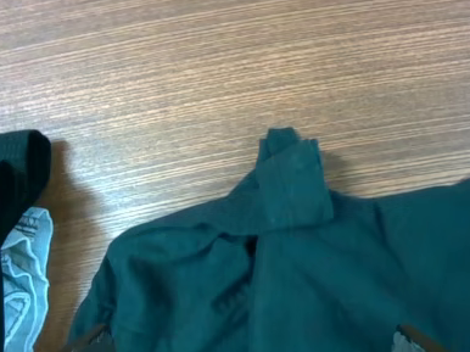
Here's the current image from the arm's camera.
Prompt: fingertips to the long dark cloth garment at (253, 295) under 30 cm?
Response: Yes

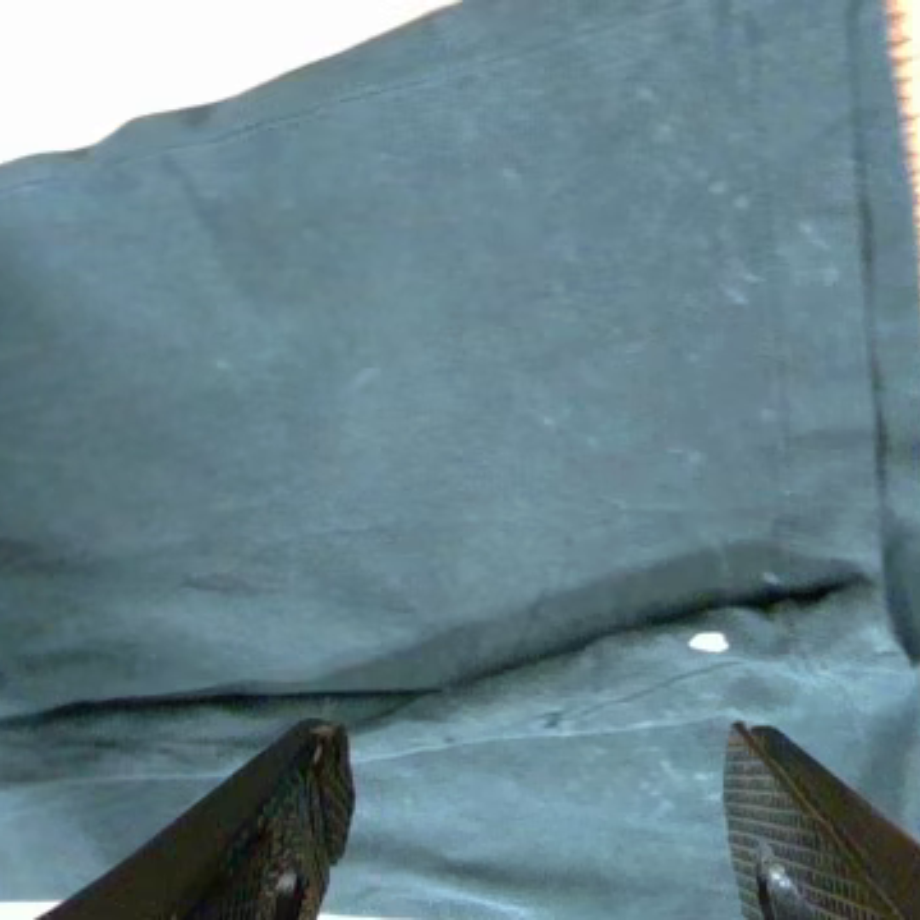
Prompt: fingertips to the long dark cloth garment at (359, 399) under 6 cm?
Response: No

